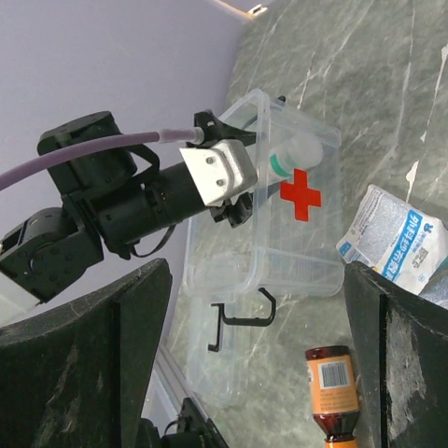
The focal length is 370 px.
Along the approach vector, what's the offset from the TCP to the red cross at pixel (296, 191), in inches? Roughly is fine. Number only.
7

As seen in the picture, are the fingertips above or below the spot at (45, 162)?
below

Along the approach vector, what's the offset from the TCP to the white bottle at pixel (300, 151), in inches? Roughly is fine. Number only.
9

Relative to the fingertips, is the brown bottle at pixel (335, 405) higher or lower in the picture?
lower

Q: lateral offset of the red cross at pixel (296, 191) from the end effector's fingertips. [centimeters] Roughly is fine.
3 to the right

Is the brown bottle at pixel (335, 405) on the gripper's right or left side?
right

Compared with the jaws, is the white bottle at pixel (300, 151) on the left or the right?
right

